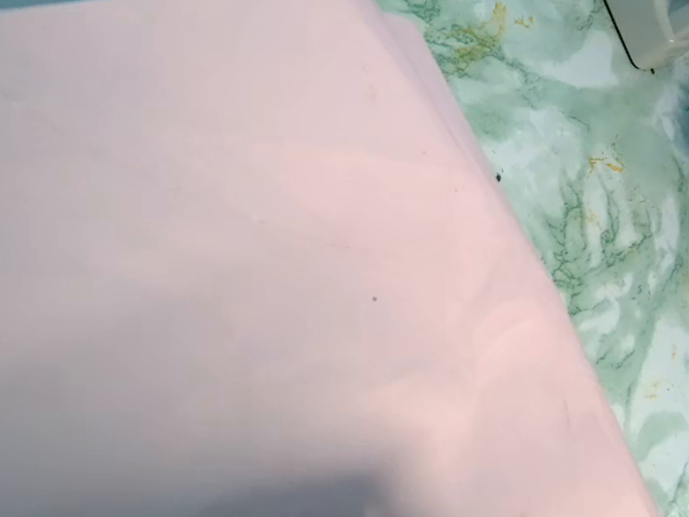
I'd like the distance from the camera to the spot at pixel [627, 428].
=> The camera is 24.5 cm from the spot at pixel [627, 428].
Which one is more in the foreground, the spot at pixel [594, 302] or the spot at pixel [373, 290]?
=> The spot at pixel [373, 290] is closer to the camera.
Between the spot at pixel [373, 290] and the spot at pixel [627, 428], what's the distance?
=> Close to 19.0 cm.
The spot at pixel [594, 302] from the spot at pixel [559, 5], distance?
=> Looks like 14.5 cm.
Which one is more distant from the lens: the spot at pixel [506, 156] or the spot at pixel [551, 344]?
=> The spot at pixel [506, 156] is deeper.
